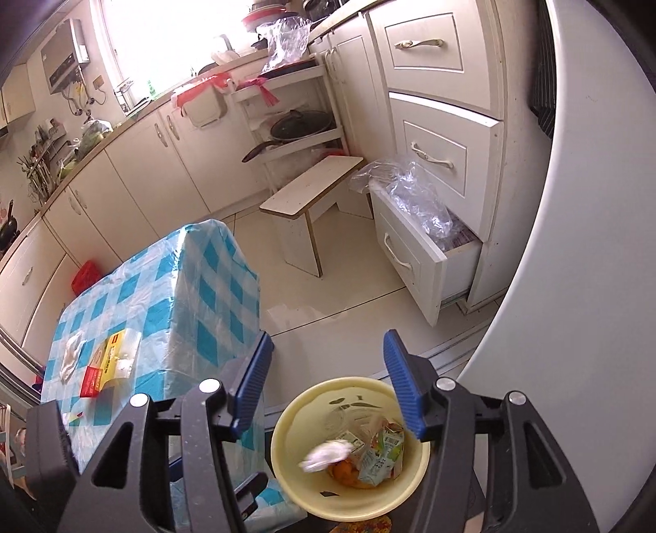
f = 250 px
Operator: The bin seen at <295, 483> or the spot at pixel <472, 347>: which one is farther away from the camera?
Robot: The spot at pixel <472, 347>
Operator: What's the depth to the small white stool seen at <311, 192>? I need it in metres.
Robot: About 0.730 meters
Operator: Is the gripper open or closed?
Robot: The gripper is open, with its two blue-tipped fingers spread apart.
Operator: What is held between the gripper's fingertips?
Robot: Nothing
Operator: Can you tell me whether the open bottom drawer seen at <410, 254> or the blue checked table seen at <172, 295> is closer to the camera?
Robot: The blue checked table
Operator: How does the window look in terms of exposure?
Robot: Very bright and overexposed
